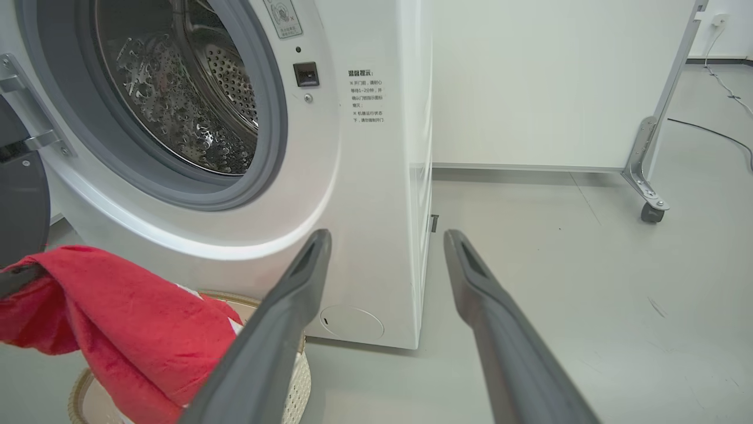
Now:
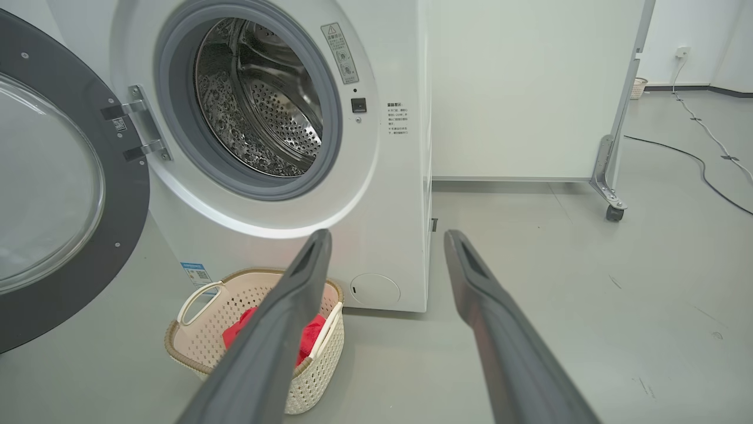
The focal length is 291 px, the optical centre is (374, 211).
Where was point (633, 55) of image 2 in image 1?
[692, 15]
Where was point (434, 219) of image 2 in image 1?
[434, 215]
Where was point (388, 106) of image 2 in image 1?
[350, 75]
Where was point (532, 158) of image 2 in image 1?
[554, 143]
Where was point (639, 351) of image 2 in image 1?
[689, 409]
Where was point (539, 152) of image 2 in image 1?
[563, 136]
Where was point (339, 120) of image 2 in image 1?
[280, 98]
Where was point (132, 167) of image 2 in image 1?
[13, 170]
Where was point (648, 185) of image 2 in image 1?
[688, 177]
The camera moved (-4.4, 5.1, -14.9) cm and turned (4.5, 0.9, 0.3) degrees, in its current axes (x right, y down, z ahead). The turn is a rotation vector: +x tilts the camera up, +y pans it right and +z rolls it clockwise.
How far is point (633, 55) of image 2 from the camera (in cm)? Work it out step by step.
In image 1: (692, 15)
Lens distortion: too large to triangulate
Depth by eye ≈ 76.0 cm
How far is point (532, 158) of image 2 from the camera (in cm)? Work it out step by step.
In image 1: (554, 143)
Lens distortion: small
With the camera's turn undone = (554, 143) rotated by (-4.5, -0.9, -0.3) degrees = (545, 166)
Disparity in x = 545 - 532 = 13 px
Pixels from centre = 545 - 374 = 171 px
Depth = (focal length * move right - pixels from centre * move ahead) / disparity = (291 * (-4.4) - 171 * (-14.9)) / 13 = (-1280.4 - (-2547.9)) / 13 = 1267.5 / 13 = 97.5 cm
